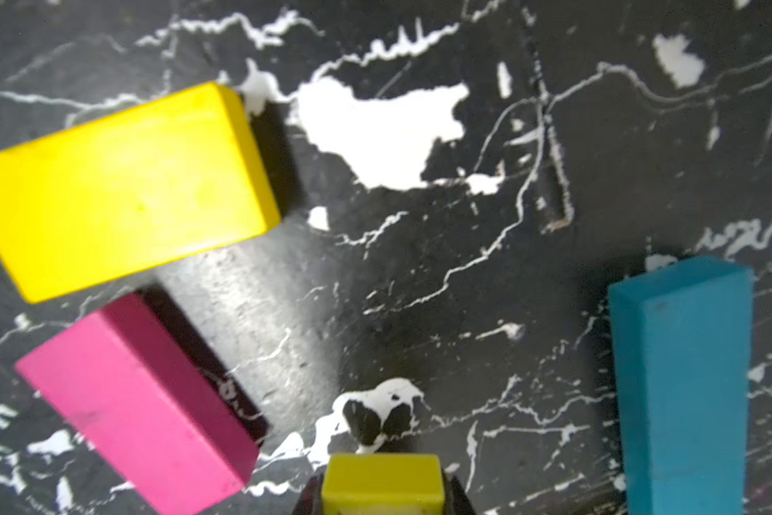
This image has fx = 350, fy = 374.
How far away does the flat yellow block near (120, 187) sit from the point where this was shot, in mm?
approximately 76 mm
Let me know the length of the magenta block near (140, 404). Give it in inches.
approximately 2.4 in
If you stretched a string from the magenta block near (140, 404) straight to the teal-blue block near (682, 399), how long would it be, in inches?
approximately 5.9 in
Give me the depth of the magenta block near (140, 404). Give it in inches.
approximately 3.7 in
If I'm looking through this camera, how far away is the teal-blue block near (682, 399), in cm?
approximately 9.9 cm
